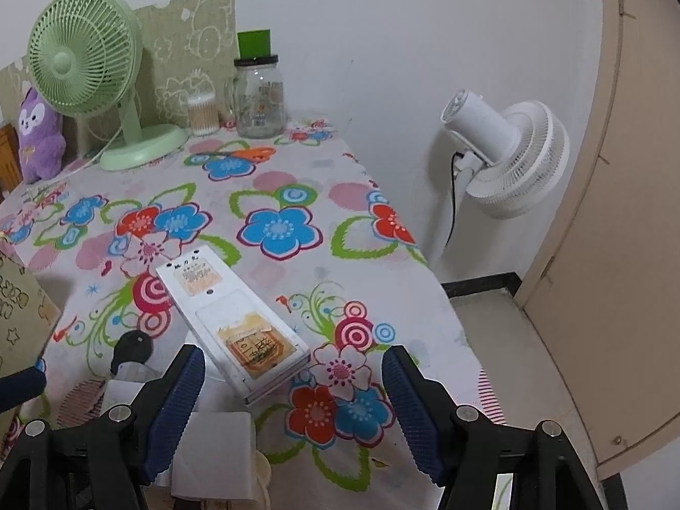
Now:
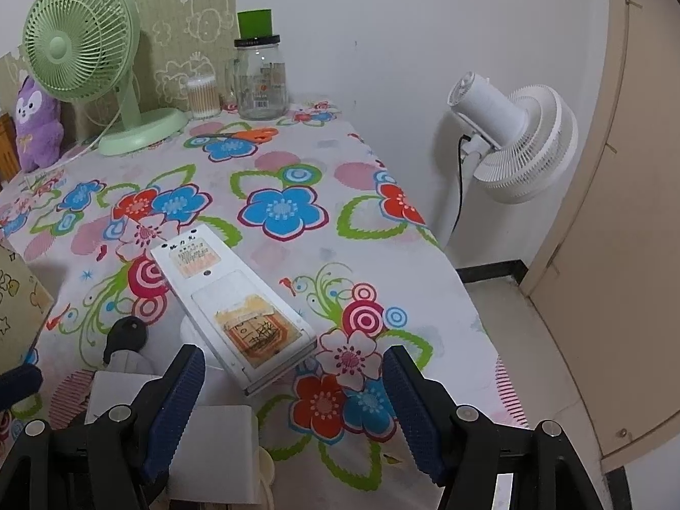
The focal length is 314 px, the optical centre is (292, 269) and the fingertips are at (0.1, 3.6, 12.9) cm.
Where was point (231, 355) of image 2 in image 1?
[232, 367]
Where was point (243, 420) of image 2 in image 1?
[243, 425]
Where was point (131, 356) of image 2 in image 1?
[138, 367]
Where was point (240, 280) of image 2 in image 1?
[240, 299]
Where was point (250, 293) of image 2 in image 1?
[250, 310]
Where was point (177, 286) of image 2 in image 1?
[181, 303]
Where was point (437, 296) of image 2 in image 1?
[424, 312]
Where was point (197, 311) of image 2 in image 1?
[201, 327]
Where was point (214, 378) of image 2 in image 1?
[217, 388]
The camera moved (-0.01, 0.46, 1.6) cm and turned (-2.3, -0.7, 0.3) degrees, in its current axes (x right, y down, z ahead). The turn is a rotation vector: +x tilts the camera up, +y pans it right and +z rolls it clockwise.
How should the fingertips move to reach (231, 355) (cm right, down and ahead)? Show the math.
Same point in image 1: (232, 367)
Lens distortion: small
Corrected for the turn = (232, 367) rotated by (2.3, 0.7, -0.3) degrees = (237, 353)
Disparity in x = 237 − 231 = 6 px, too small to triangulate
Depth ≈ 13.7 cm
Right of the camera ≈ -2.8 cm
Down from the camera ≈ 3.9 cm
Offset = (right, down, depth) − fingertips = (-2.8, 3.9, 13.7) − (0.1, 3.6, 12.9) = (-2.9, 0.3, 0.8) cm
Is that point where the fingertips would close? maybe
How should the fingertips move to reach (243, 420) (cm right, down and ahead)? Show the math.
Same point in image 1: (243, 425)
Lens distortion: too large to triangulate
Depth ≈ 12.4 cm
Right of the camera ≈ -2.1 cm
Down from the camera ≈ 6.6 cm
Offset = (right, down, depth) − fingertips = (-2.1, 6.6, 12.4) − (0.1, 3.6, 12.9) = (-2.2, 3.0, -0.5) cm
Is that point where the fingertips would close? no
